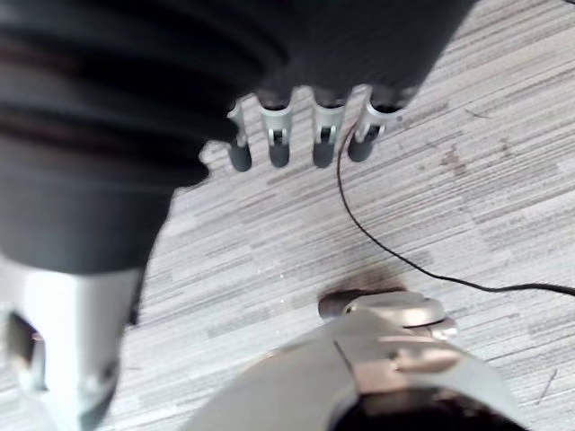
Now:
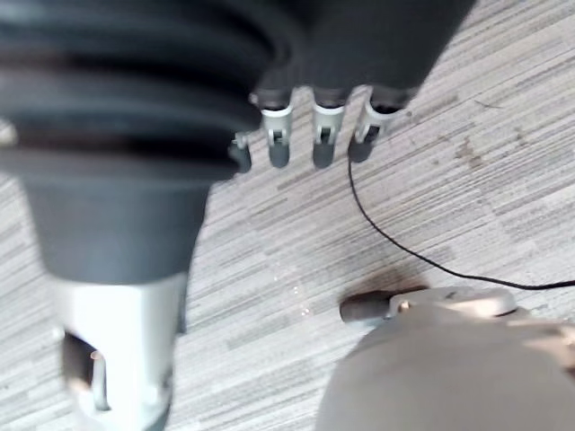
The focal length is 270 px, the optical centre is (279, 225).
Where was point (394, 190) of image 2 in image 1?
[380, 193]
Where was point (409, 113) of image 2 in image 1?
[399, 118]
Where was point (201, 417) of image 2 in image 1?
[178, 401]
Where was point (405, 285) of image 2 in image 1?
[383, 286]
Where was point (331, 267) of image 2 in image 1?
[313, 263]
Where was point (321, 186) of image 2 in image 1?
[309, 183]
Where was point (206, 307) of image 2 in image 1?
[189, 295]
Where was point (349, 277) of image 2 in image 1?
[330, 275]
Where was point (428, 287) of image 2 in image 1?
[403, 289]
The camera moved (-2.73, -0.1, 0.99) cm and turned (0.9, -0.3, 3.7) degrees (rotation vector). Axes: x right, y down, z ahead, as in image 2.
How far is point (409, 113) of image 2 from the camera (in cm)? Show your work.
Match in image 1: (399, 118)
Lens distortion: small
With the camera's turn undone = (399, 118) rotated by (-0.9, 0.3, -3.7) degrees = (393, 115)
Shift in x = 393 − 409 = -16 px
Pixels from centre = 393 − 279 = 114 px
Depth = (focal length × move right − pixels from centre × move ahead) ÷ shift = (270 × (-2.73) − 114 × 0.99) ÷ (-16) = (-737.1 − 112.86) ÷ (-16) = -849.96 ÷ (-16) = 53.1 cm
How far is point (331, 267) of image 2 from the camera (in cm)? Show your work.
Match in image 1: (313, 263)
Lens distortion: small
With the camera's turn undone = (313, 263) rotated by (-0.9, 0.3, -3.7) degrees = (317, 265)
Shift in x = 317 − 331 = -14 px
Pixels from centre = 317 − 279 = 38 px
Depth = (focal length × move right − pixels from centre × move ahead) ÷ shift = (270 × (-2.73) − 38 × 0.99) ÷ (-14) = (-737.1 − 37.62) ÷ (-14) = -774.72 ÷ (-14) = 55.3 cm
